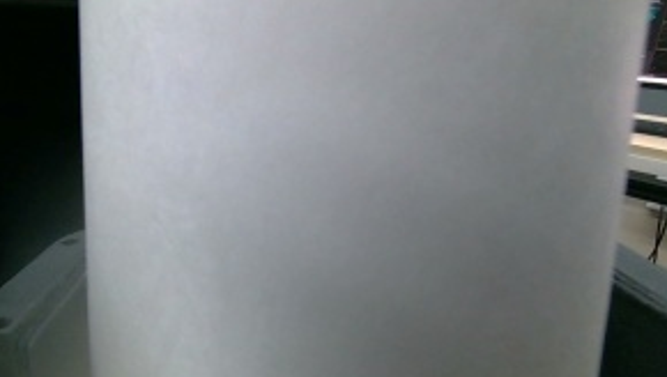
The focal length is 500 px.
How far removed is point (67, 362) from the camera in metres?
0.070

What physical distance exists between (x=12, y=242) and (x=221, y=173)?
4.335 ft

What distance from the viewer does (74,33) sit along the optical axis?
1.096m

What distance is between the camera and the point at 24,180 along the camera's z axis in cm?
109.8

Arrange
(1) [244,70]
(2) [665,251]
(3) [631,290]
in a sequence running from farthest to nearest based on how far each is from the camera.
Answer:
(2) [665,251]
(3) [631,290]
(1) [244,70]

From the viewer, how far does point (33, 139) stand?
109.0 centimetres

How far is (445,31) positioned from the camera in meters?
0.047

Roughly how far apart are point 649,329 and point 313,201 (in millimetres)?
56

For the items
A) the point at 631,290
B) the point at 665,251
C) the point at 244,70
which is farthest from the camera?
the point at 665,251

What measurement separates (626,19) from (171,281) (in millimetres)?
55

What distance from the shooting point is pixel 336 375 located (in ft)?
0.167

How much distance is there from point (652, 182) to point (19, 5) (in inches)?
51.84

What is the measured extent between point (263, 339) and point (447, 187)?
24 millimetres

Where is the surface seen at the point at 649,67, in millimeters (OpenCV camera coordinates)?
(945, -360, 1623)

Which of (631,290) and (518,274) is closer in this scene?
(518,274)

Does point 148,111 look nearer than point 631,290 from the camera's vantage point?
Yes

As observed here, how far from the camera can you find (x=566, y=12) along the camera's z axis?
0.050m

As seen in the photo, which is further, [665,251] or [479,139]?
[665,251]

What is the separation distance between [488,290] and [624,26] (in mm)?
30

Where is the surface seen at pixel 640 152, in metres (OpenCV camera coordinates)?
(0.758, -0.086, 1.325)

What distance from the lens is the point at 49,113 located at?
1.102 m

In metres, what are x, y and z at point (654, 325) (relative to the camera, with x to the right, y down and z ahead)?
(0.044, 0.019, 0.073)

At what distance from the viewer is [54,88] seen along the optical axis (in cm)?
109.3
